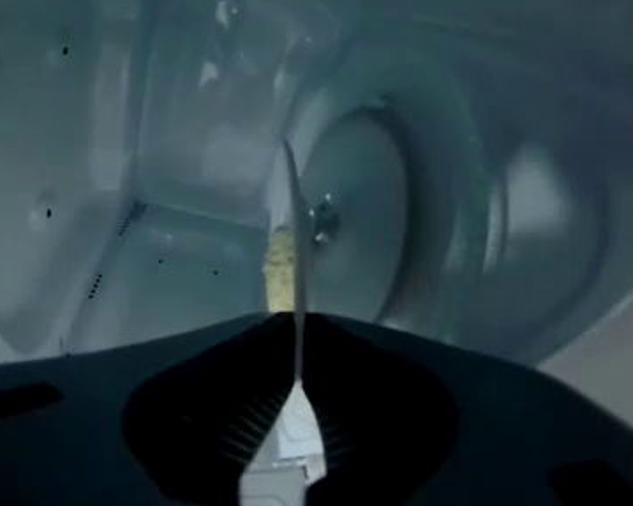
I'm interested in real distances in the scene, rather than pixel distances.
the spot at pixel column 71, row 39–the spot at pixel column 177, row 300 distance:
8.7 inches
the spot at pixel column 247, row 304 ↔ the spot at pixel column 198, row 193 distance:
5.0 inches
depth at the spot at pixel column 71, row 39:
3.3 inches
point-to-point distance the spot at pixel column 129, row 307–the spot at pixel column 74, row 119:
6.2 inches
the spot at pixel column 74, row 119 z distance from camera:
4.9 inches
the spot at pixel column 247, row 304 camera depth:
10.5 inches
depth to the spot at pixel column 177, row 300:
9.2 inches
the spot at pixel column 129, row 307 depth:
8.1 inches
